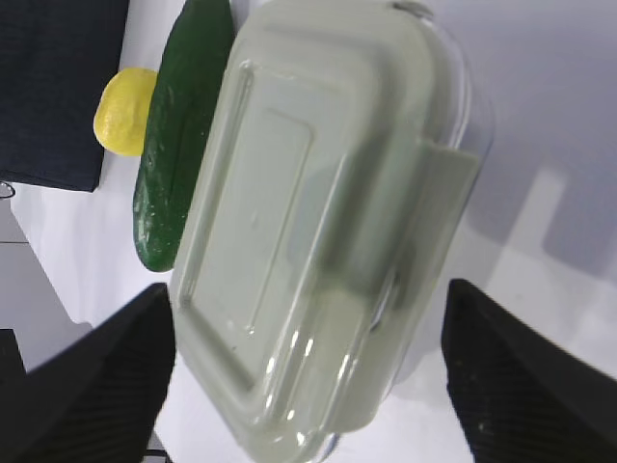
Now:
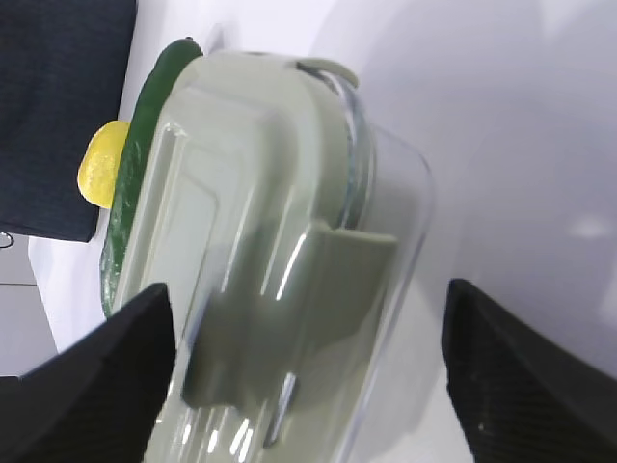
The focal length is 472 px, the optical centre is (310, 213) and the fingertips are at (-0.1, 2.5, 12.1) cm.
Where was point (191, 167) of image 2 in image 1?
[276, 101]
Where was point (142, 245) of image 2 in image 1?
[217, 179]
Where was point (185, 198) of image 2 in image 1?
[269, 131]
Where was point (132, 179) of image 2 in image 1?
[166, 123]
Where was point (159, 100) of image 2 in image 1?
[191, 46]
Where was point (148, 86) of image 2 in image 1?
[177, 31]
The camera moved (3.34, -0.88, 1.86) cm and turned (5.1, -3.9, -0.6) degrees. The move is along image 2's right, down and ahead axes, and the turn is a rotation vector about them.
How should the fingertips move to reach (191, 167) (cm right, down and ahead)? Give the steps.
Match in image 1: (276, 101)
Lens distortion: small
Corrected for the turn = (276, 101) rotated by (-5.1, 3.9, 0.6) degrees = (309, 145)
Shift in x = 309 - 191 = 118 px
Pixels from centre = 309 - 310 = -1 px
Depth = (focal length · move right - pixels from centre · move ahead) / shift = (472 · 3.34 - (-1) · 1.86) / 118 = (1576.48 - (-1.86)) / 118 = 1578.34 / 118 = 13.4 cm
Right of the camera = (x - centre x) · depth / focal length = (191 - 310) · 13.4 / 472 = -3.4 cm
Down from the camera = (y - centre y) · depth / focal length = (167 - 213) · 13.4 / 472 = -1.3 cm
From the fingertips = (right, down, depth) - fingertips = (-3.4, -1.3, 13.4) - (-0.1, 2.5, 12.1) = (-3.3, -3.8, 1.3) cm
If I closed now, would that point be between the fingertips? no
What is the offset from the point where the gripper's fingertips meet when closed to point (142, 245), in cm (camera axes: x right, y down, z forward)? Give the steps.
Match in image 1: (217, 179)
Lens distortion: small
Corrected for the turn = (217, 179) rotated by (-5.1, 3.9, 0.6) degrees = (250, 220)
Shift in x = 250 - 142 = 108 px
Pixels from centre = 250 - 310 = -60 px
Depth = (focal length · move right - pixels from centre · move ahead) / shift = (472 · 3.34 - (-60) · 1.86) / 108 = (1576.48 - (-111.6)) / 108 = 1688.08 / 108 = 15.6 cm
Right of the camera = (x - centre x) · depth / focal length = (142 - 310) · 15.6 / 472 = -5.6 cm
Down from the camera = (y - centre y) · depth / focal length = (245 - 213) · 15.6 / 472 = 1.1 cm
From the fingertips = (right, down, depth) - fingertips = (-5.6, 1.1, 15.6) - (-0.1, 2.5, 12.1) = (-5.5, -1.4, 3.5) cm
If I closed now, would that point be between the fingertips? no
